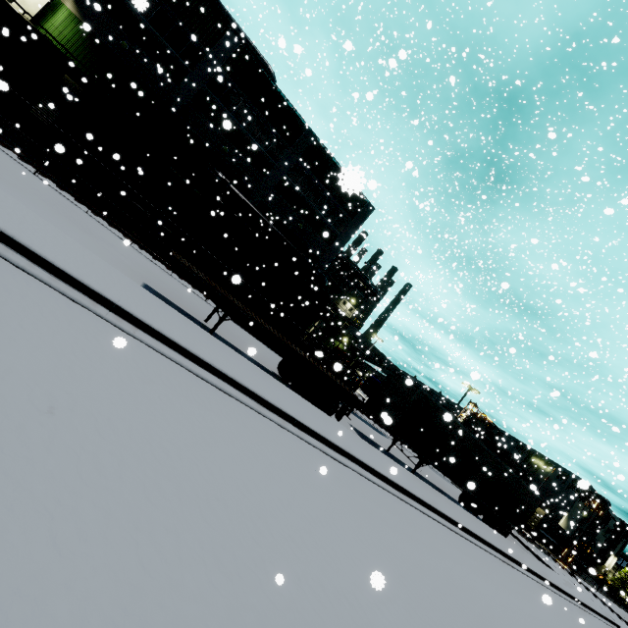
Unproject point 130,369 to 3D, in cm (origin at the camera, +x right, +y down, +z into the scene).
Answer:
(-282, 85, 482)

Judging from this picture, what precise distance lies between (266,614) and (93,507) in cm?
174

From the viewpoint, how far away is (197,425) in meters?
4.78

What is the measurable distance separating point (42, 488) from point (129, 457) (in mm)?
908

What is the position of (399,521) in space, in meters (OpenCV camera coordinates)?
(2.16, 5.23, 7.91)

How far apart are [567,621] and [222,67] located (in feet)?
115

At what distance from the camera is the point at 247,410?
22.9 feet

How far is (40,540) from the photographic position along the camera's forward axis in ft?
6.63

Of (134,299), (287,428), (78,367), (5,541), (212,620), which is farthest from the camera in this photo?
(287,428)

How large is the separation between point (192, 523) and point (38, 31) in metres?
22.7

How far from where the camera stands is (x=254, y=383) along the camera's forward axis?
8375mm

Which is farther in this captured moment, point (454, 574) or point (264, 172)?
point (264, 172)

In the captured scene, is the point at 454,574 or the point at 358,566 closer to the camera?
the point at 358,566

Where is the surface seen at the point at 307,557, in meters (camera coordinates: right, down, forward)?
(-0.08, 3.01, 3.88)

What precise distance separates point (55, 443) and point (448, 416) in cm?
522

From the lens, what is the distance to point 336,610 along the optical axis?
11.2 ft

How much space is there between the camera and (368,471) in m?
9.66

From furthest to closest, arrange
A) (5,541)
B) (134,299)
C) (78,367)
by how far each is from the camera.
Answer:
(134,299)
(78,367)
(5,541)

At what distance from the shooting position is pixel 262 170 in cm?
2491

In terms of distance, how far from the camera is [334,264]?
46.5 meters

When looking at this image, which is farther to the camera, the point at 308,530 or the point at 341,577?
the point at 308,530

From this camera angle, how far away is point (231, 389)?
717cm

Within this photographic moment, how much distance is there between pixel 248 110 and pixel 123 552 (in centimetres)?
2759
